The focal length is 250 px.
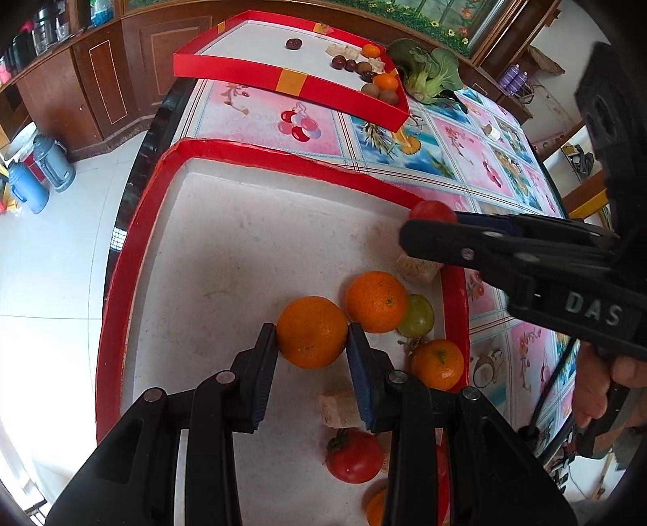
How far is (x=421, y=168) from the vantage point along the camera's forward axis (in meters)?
0.23

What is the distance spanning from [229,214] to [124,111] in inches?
53.23

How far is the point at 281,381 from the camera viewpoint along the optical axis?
0.401 feet

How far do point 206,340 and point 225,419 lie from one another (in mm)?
65

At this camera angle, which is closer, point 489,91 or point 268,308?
point 268,308

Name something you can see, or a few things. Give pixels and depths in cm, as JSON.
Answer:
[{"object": "orange", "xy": [311, 331], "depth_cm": 10.6}, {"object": "tomato", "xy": [432, 210], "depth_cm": 11.8}, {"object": "green fruit", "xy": [417, 322], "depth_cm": 13.7}]

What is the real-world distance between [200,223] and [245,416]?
0.11 metres

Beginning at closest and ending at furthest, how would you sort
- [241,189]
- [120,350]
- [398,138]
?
1. [120,350]
2. [241,189]
3. [398,138]

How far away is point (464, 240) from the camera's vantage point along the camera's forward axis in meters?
0.09

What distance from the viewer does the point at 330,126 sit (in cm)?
21.5

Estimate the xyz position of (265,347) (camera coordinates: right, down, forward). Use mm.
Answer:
(-18, 33, 96)

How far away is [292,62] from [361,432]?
371 millimetres

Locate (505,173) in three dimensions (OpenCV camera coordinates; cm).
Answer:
(32.2, -15.1, 29.9)

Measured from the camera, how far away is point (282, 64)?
230 millimetres

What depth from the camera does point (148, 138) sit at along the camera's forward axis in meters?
0.16

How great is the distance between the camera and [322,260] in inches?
6.05

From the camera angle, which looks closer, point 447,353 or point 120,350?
point 120,350

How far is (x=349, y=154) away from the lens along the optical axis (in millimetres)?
206
